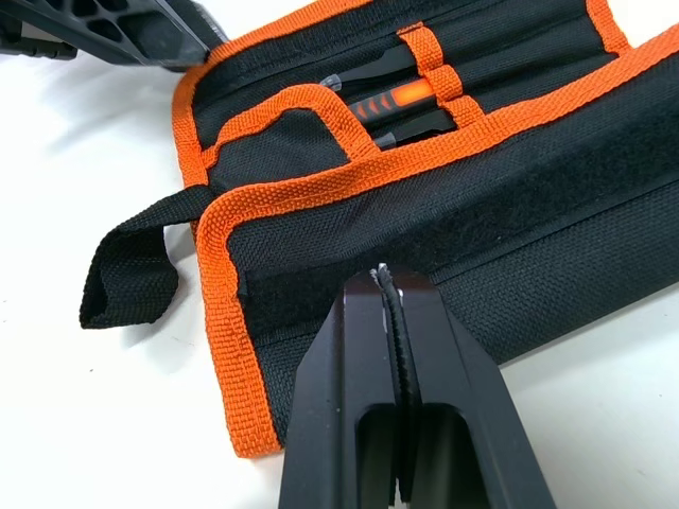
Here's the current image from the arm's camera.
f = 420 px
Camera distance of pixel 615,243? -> Around 4.2 in
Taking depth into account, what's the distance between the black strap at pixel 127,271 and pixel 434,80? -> Around 4.7 in
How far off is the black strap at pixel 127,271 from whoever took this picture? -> Around 5.0 in
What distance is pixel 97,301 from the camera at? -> Around 4.8 in
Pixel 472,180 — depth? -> Around 4.4 in
